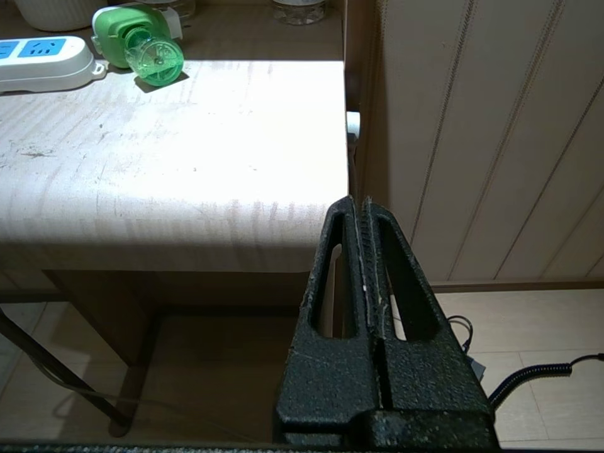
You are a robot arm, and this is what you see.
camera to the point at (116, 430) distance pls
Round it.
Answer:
Along the camera's viewing axis, the point at (116, 430) is 0.80 meters out.
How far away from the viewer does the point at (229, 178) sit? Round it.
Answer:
The distance from the camera to the point at (229, 178) is 0.27 meters.
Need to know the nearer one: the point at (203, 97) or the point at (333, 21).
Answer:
Measured from the camera, the closer of the point at (203, 97) and the point at (333, 21) is the point at (203, 97).
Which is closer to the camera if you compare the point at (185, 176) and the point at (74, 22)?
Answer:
Looking at the point at (185, 176) and the point at (74, 22), the camera sits closer to the point at (185, 176).
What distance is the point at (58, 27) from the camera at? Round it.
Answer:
By my estimate, the point at (58, 27) is 0.42 meters from the camera.
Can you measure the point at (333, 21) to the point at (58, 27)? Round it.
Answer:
The point at (333, 21) and the point at (58, 27) sit about 0.28 meters from each other.
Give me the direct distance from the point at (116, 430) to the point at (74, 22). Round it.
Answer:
The direct distance between the point at (116, 430) and the point at (74, 22) works out to 0.72 meters.
